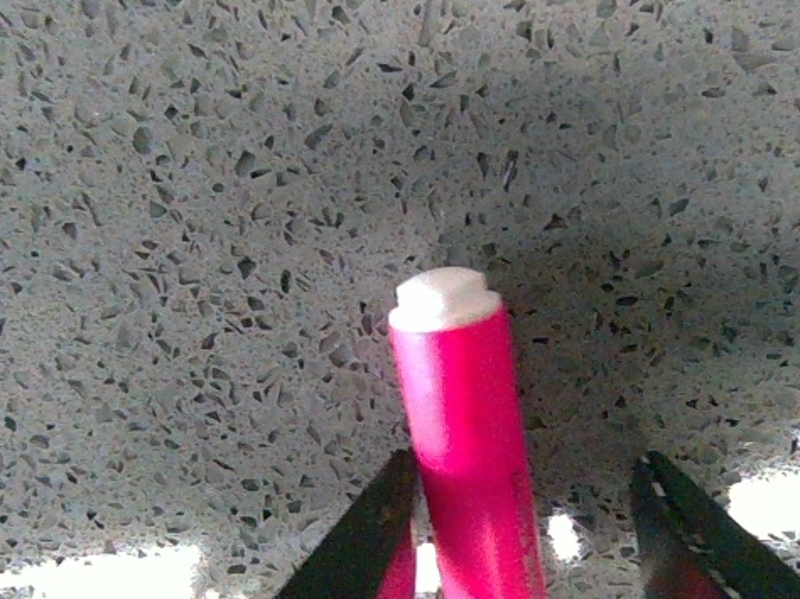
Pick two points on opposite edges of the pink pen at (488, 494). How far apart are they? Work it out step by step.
Actual span ≈ 1.5 cm
Edges: (428, 503), (530, 488)
Apparent span = √((530 - 428)² + (503 - 488)²) = 103 px
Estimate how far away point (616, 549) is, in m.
0.106
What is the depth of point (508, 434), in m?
0.091
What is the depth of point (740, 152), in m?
0.088
